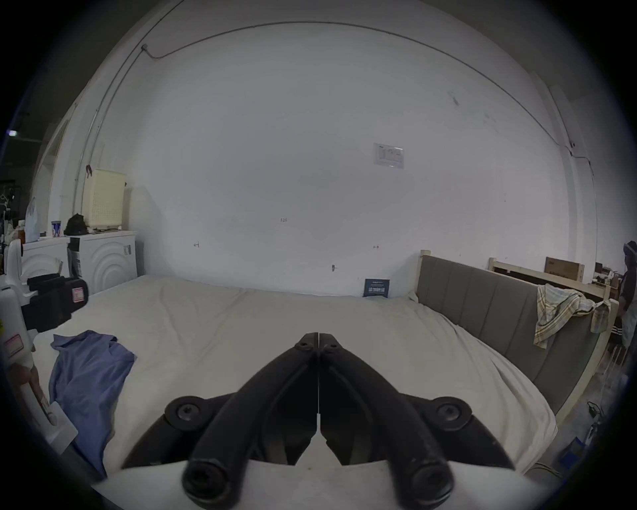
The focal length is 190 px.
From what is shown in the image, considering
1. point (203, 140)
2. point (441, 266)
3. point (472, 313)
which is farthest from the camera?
point (203, 140)

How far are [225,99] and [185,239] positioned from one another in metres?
1.146

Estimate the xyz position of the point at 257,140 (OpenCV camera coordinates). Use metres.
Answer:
(-0.415, -0.789, 1.099)

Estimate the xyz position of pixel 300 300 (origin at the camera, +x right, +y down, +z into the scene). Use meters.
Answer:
(-0.100, 0.258, 1.044)

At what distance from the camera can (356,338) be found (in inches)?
26.35

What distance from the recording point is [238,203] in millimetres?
1153

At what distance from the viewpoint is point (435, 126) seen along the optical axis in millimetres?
1094

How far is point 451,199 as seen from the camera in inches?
46.25

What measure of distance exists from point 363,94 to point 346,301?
1501 millimetres

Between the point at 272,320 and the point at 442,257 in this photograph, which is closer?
the point at 272,320

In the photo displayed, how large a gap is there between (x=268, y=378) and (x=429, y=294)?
1.139 meters

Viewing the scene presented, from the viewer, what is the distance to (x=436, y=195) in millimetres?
1171

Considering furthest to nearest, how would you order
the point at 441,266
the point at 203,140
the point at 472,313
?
the point at 203,140 > the point at 441,266 > the point at 472,313

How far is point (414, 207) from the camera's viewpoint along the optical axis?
1180 millimetres

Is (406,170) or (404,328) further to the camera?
(406,170)

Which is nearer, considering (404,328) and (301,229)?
(404,328)

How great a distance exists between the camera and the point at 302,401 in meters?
0.073

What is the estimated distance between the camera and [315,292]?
1.229 meters

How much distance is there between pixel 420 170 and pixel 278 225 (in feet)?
3.527

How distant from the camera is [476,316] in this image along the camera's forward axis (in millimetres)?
569

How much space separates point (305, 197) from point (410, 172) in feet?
2.511

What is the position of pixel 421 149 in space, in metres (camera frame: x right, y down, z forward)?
(0.762, -0.784, 1.124)

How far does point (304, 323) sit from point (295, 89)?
155.0cm
